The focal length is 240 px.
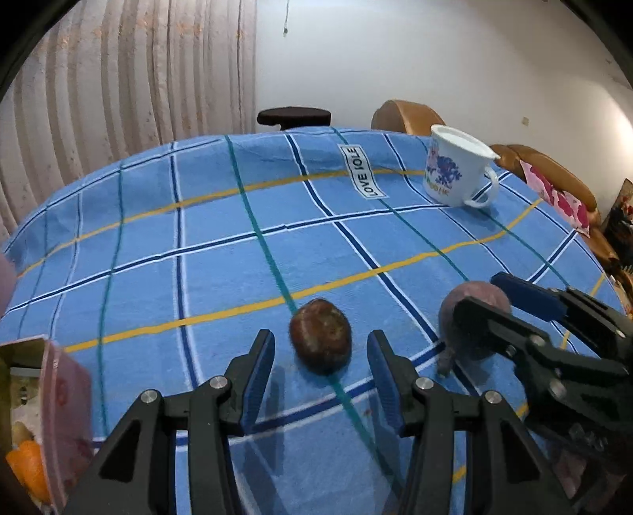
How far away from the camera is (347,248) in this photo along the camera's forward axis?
211 mm

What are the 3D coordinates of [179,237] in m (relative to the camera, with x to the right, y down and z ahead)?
(-0.137, -0.035, 0.210)

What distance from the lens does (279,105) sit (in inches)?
78.79

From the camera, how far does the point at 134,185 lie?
0.22m

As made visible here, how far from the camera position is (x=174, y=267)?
18.2cm

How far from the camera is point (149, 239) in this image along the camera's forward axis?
0.20 metres

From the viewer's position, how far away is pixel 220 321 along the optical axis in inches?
5.97

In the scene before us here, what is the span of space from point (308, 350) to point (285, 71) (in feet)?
8.44

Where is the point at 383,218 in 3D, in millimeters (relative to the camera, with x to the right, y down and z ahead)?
(71, -60, 254)

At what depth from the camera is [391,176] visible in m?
0.32

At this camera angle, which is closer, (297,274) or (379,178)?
(297,274)

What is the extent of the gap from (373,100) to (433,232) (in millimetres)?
2321

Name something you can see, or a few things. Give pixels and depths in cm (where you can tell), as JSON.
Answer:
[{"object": "blue checked tablecloth", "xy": [222, 222], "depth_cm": 22.7}, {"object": "dark brown round fruit", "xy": [321, 336], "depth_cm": 12.5}, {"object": "fig", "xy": [450, 326], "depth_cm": 11.6}, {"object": "pink container", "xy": [65, 416]}]

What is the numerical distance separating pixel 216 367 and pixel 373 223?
0.20m

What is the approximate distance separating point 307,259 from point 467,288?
0.12 metres

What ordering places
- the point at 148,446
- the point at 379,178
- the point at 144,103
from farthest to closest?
the point at 144,103 → the point at 379,178 → the point at 148,446

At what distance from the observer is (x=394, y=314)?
0.16 meters

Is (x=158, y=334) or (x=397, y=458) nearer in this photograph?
(x=397, y=458)
